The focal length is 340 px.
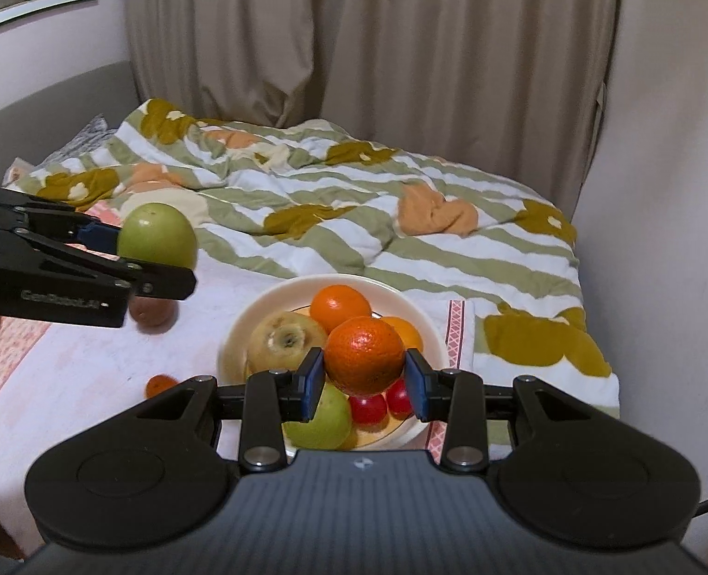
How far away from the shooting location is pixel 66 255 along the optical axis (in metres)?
0.11

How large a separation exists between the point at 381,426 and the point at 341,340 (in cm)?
16.7

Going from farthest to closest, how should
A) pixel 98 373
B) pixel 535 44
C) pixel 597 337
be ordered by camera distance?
pixel 535 44 > pixel 597 337 > pixel 98 373

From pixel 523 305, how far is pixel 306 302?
1.607 ft

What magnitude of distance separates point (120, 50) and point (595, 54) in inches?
83.02

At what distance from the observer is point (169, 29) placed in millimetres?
1104

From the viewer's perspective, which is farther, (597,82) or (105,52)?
(105,52)

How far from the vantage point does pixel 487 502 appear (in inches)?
1.75

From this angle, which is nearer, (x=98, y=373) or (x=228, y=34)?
(x=98, y=373)

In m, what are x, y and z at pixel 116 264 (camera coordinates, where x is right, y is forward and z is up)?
(-0.109, 0.131, 0.009)

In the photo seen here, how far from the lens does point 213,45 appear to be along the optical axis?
3.635 feet

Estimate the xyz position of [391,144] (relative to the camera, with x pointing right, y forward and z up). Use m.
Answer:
(0.156, 1.357, 0.597)

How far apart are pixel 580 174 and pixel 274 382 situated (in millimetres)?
1330

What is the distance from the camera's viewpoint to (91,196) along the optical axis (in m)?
0.86

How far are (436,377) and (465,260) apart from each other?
2.280 feet

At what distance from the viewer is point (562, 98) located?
3.151ft

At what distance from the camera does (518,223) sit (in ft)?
2.88

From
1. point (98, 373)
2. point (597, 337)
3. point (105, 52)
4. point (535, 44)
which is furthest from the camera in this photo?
point (105, 52)

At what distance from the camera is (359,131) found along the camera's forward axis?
135.2cm

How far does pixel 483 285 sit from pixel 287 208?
1.637ft

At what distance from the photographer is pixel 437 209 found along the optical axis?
2.815ft

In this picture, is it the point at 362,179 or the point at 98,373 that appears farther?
the point at 362,179

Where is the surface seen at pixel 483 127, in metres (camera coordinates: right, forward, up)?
(0.500, 1.172, 0.618)
